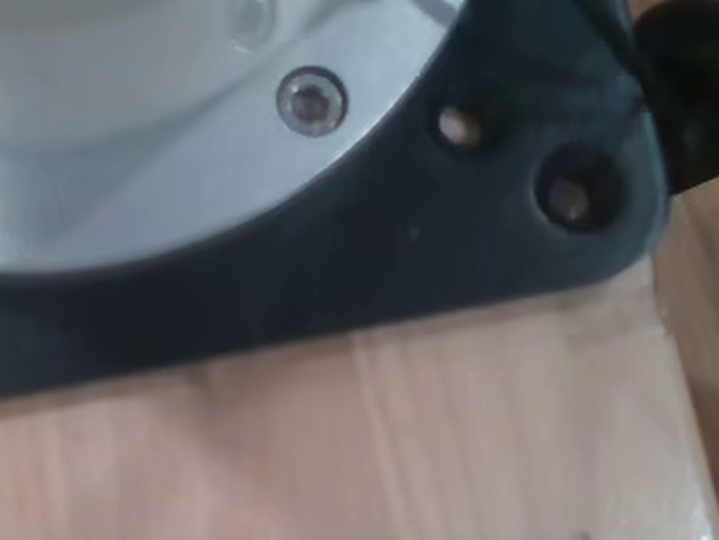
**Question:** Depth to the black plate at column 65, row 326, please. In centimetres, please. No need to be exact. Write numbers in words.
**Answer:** seventeen centimetres

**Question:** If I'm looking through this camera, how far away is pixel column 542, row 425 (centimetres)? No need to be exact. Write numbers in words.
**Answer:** nineteen centimetres

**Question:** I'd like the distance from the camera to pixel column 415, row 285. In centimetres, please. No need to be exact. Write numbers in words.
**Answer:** eighteen centimetres

